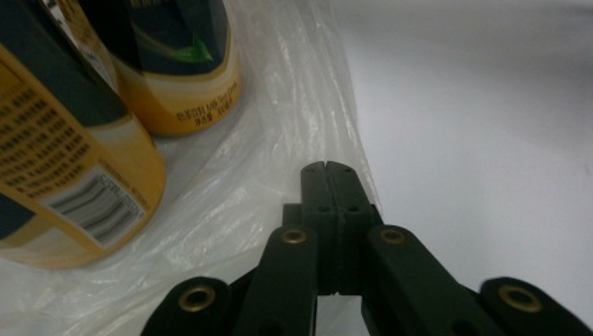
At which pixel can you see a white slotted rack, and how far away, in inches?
This image doesn't seem to have a white slotted rack in it.
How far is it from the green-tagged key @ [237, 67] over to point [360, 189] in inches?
I don't see a green-tagged key.
